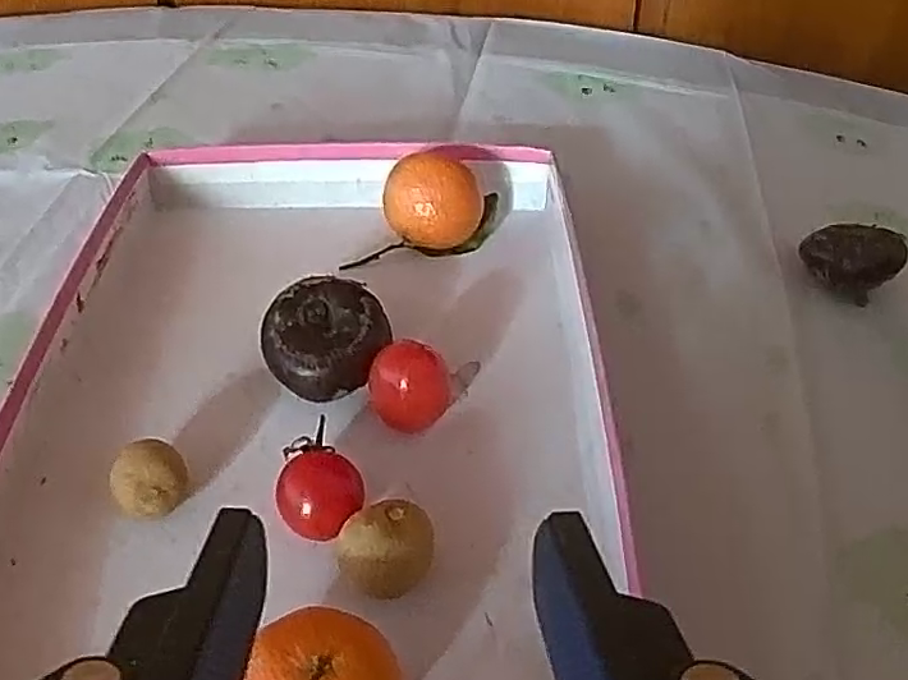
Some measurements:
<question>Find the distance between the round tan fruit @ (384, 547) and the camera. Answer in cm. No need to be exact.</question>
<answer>20 cm</answer>
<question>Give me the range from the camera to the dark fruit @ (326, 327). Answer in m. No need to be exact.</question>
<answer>0.26 m</answer>
